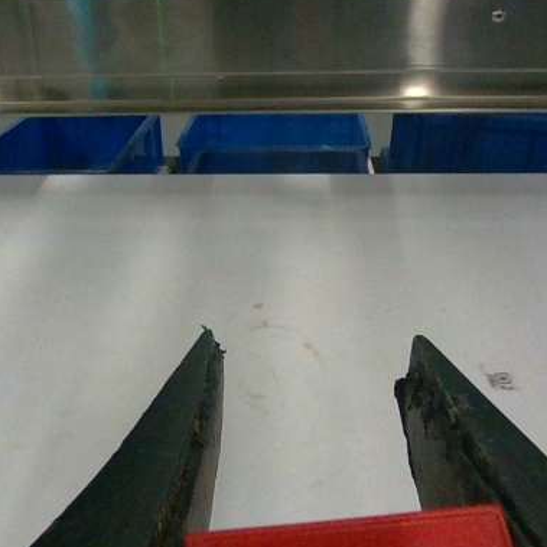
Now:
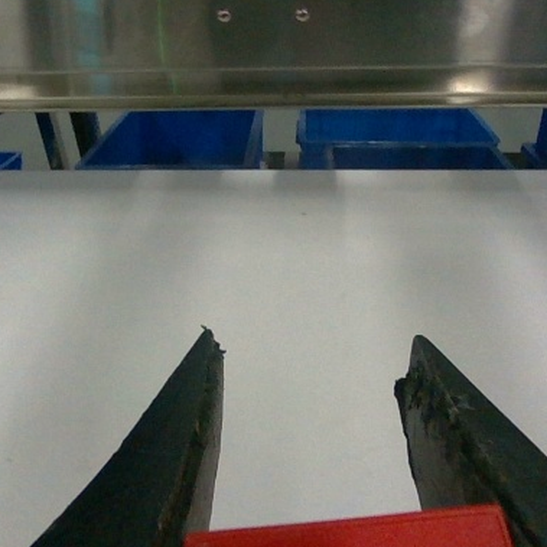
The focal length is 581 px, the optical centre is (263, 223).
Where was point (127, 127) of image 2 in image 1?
[22, 133]
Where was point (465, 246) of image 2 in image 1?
[115, 246]
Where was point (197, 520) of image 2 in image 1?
on the gripper
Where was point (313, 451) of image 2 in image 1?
out of view
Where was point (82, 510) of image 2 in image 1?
on the gripper
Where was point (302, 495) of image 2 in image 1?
out of view
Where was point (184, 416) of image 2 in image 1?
on the gripper
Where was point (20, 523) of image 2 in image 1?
out of view
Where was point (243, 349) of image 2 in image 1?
out of view
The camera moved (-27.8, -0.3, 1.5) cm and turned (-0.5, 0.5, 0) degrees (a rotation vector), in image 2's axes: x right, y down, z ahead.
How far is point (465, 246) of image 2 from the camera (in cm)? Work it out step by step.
Match in image 1: (115, 246)
Lens distortion: small
With the camera's turn undone = (115, 246) rotated by (0.5, -0.5, 0) degrees = (110, 241)
Shift in x = 110 - 465 = -355 px
Pixels from centre = 110 - 263 = -153 px
Depth = (focal length * move right - pixels from centre * move ahead) / shift = (581 * (-27.8) - (-153) * 1.5) / (-355) = (-16151.8 - (-229.5)) / (-355) = -15922.3 / (-355) = 44.9 cm
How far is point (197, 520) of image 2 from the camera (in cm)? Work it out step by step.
Match in image 1: it moves with the camera, so can't triangulate
Depth by eye ~ 8.0 cm
